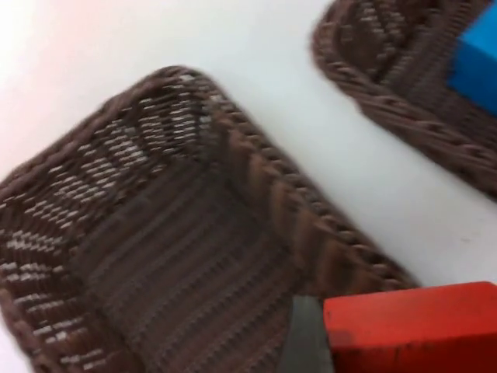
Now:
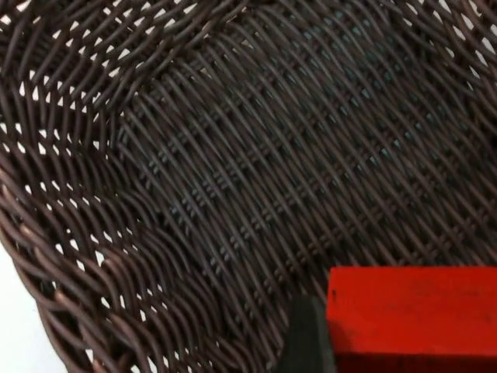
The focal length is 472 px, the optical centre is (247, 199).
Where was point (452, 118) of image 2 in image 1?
[263, 233]
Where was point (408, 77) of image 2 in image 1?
[239, 212]
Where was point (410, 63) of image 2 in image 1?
[239, 204]
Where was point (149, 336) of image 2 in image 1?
out of view
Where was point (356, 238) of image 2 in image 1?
[215, 308]
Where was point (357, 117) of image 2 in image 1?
[212, 237]
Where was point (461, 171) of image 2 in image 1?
[270, 263]
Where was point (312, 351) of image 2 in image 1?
on the gripper
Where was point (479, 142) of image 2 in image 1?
[278, 246]
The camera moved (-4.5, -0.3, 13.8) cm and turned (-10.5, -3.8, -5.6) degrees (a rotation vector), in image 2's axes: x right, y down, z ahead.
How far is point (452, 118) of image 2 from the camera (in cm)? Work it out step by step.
Match in image 1: (263, 233)
Lens distortion: small
Without the rotation = (263, 233) rotated by (10.5, 3.8, 5.6) degrees = (295, 149)
Shift in x = 295 − 452 = -157 px
Pixels from centre = 295 − 247 = 48 px
Depth = (focal length × move right − pixels from centre × move ahead) / shift = (472 × (-4.5) − 48 × 13.8) / (-157) = (-2124 − 662.4) / (-157) = -2786.4 / (-157) = 17.7 cm
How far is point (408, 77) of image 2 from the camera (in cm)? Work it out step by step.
Match in image 1: (239, 212)
Lens distortion: small
Without the rotation = (239, 212) rotated by (10.5, 3.8, 5.6) degrees = (273, 126)
Shift in x = 273 − 408 = -135 px
Pixels from centre = 273 − 247 = 26 px
Depth = (focal length × move right − pixels from centre × move ahead) / shift = (472 × (-4.5) − 26 × 13.8) / (-135) = (-2124 − 358.8) / (-135) = -2482.8 / (-135) = 18.4 cm
